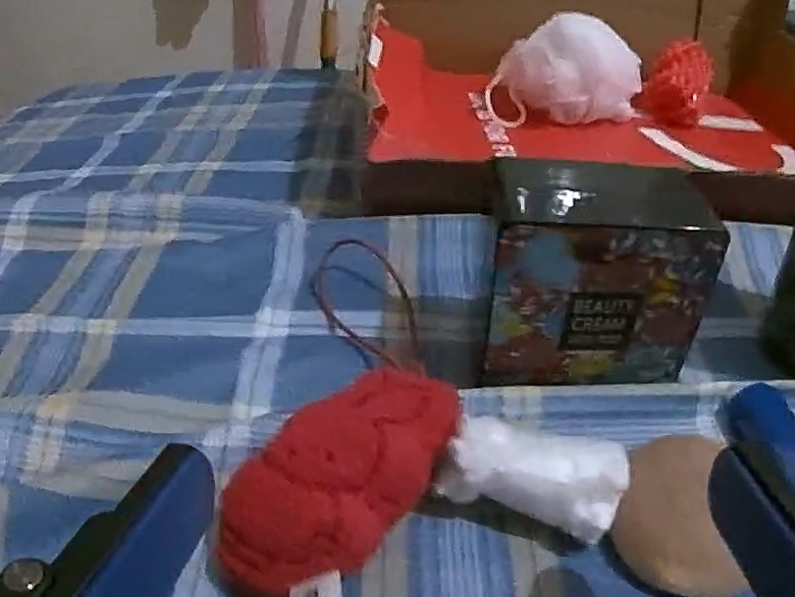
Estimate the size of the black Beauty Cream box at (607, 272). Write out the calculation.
Real size ≈ 6.9 cm
Endpoints: (598, 384), (616, 166)
Size in pixels = √((616 − 598)² + (384 − 166)²) = 219 px
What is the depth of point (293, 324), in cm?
20.9
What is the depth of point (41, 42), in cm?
115.2
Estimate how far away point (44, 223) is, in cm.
24.9
